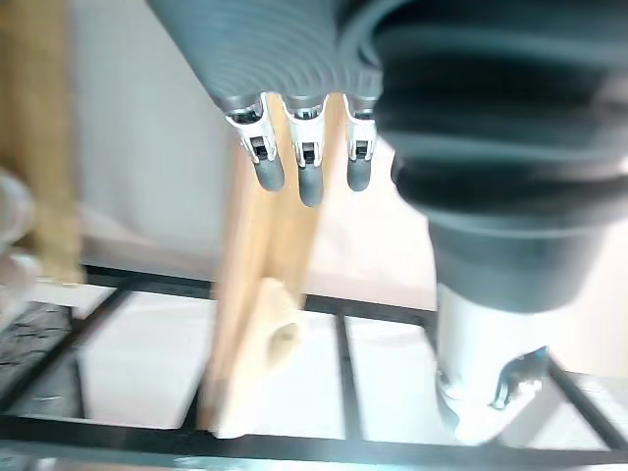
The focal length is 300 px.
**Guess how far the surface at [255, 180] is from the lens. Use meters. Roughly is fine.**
It's about 0.19 meters away.

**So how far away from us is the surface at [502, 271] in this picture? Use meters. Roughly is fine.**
Estimated at 0.06 meters.

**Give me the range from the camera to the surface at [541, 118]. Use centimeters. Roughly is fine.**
Depth: 4 centimeters.

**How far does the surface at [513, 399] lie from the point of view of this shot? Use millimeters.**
About 147 millimeters.

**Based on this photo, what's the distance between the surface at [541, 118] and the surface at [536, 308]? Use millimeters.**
My estimate is 48 millimeters.

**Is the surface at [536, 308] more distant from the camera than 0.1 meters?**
No

